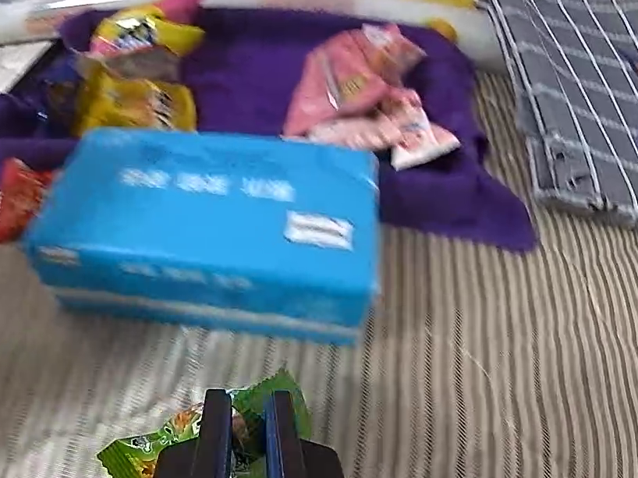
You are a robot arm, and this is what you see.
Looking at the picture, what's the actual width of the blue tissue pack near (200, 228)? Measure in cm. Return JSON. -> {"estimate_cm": 9}
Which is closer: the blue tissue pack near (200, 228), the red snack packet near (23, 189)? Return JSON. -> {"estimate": "blue tissue pack"}
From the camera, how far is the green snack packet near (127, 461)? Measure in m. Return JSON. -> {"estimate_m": 0.16}
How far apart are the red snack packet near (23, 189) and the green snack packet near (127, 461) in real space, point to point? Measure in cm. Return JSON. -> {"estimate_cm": 19}
